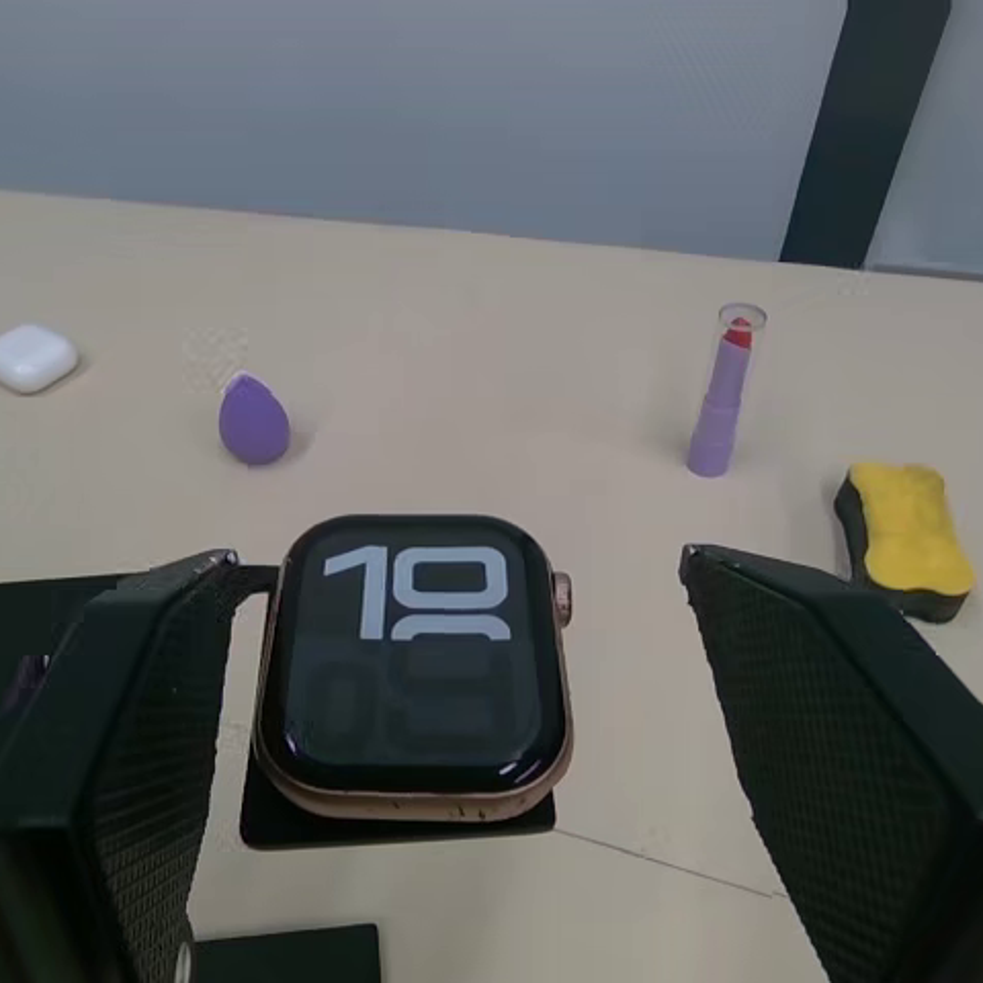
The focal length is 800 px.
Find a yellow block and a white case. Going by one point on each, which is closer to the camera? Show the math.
Yellow block: pixel (904, 537), depth ≈ 32.0 cm
White case: pixel (29, 359), depth ≈ 47.8 cm
Compare the depths: 32.0 < 47.8
Closer to the camera: yellow block
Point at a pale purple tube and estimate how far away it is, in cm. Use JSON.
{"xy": [719, 392], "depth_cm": 35.4}
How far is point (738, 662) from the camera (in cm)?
8.9
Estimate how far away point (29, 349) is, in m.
0.484
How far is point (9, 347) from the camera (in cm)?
48.9
